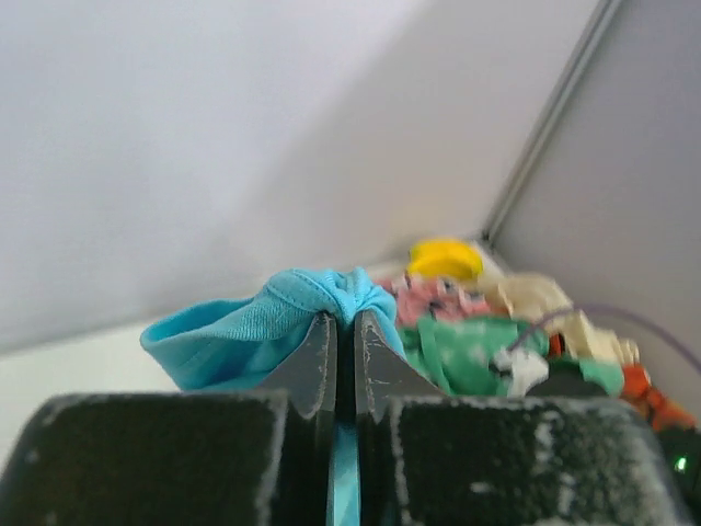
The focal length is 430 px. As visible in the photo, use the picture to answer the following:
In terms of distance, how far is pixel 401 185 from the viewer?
78.2 centimetres

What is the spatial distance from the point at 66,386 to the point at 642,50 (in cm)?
100.6

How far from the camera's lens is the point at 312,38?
1.705 feet

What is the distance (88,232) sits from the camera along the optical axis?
0.565m

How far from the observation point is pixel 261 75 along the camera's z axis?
0.522 metres

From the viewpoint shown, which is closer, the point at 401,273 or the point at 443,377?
the point at 443,377

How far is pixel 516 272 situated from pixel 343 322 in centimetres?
93.2

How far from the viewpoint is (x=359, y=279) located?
5.86 inches

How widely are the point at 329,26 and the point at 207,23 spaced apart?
14.5cm

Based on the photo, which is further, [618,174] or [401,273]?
[401,273]

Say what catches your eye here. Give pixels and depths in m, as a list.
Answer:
- cloth (230,340): 0.142 m

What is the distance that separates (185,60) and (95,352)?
0.445 m

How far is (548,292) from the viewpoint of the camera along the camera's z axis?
0.713m

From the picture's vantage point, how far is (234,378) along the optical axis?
15.0 centimetres

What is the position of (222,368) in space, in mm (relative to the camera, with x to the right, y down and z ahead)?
(-46, 36, 149)

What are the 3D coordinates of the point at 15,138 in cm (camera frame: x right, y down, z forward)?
(-36.0, -13.6, 45.1)

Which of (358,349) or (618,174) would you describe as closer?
(358,349)

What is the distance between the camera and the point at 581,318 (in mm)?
689
